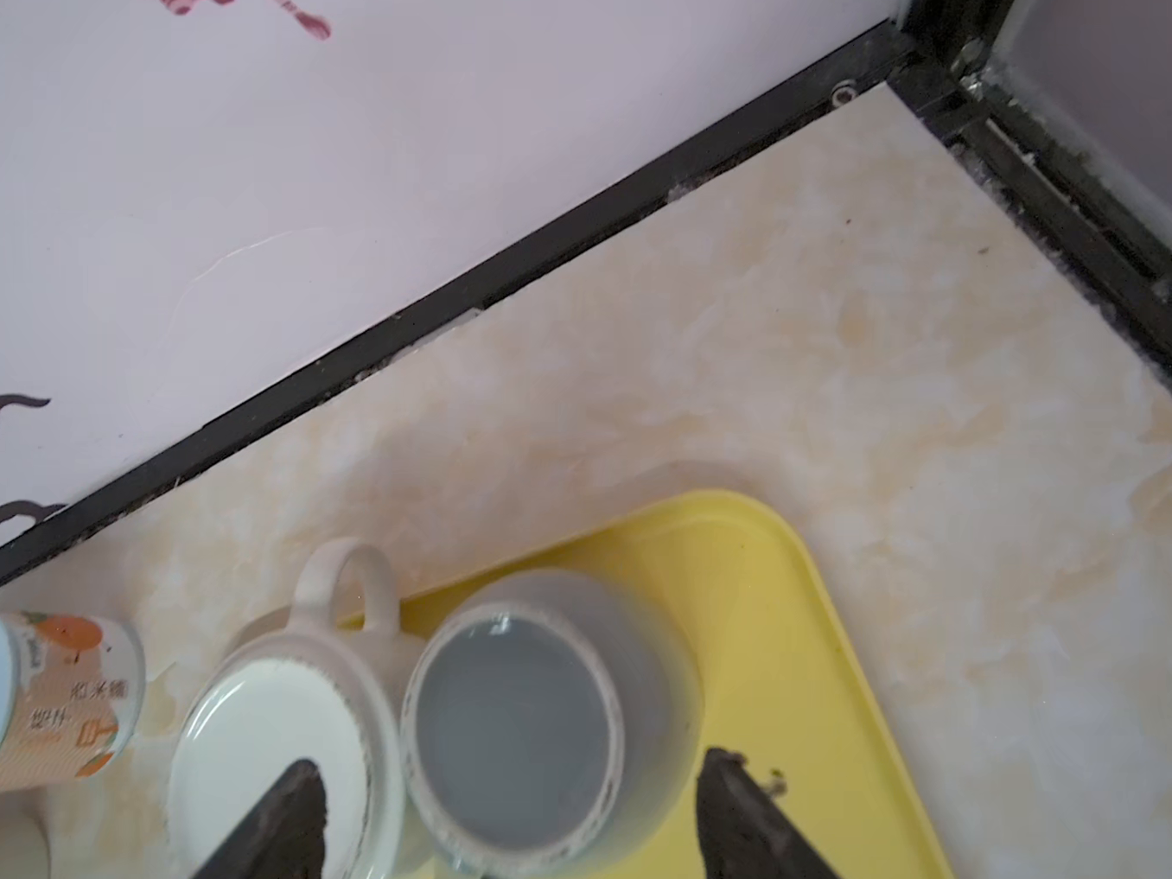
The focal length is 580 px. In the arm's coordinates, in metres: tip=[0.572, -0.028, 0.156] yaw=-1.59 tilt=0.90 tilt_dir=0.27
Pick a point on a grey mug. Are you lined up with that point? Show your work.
Grey mug: pixel (514, 743)
Spot straight below the gripper: (554, 764)
Error right in the image ≈ -0.008 m
Error up in the image ≈ 0.004 m
Image right, in the arm's axes = (cos(yaw), sin(yaw)) = (cos(-1.59), sin(-1.59)) = (-0.019, -1.000)
Image up, in the arm's axes = (-sin(yaw), cos(yaw)) = (1.000, -0.019)
Move = error right · image right + error up · image up = -0.008 · (-0.019, -1.000) + 0.004 · (1.000, -0.019) = (0.004, 0.008) m
Goal = tip + move = (0.572, -0.028) + (0.004, 0.008) = (0.576, -0.020) m
Length of the move = √(0.004² + 0.008²) = 0.009 m
Lined up (within 0.02 m)? 0.009 < 0.02, so yes
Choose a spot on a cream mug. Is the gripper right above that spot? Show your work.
Cream mug: pixel (267, 752)
Spot straight below the gripper: (554, 764)
Error right in the image ≈ -0.090 m
Error up in the image ≈ -0.001 m
Image right, in the arm's axes = (cos(yaw), sin(yaw)) = (cos(-1.59), sin(-1.59)) = (-0.019, -1.000)
Image up, in the arm's axes = (-sin(yaw), cos(yaw)) = (1.000, -0.019)
Move = error right · image right + error up · image up = -0.090 · (-0.019, -1.000) + (-0.001) · (1.000, -0.019) = (0.001, 0.090) m
Goal = tip + move = (0.572, -0.028) + (0.001, 0.090) = (0.573, 0.062) m
Length of the move = √(0.001² + 0.090²) = 0.090 m
Lined up (within 0.02 m)? 0.090 ≥ 0.02, so no
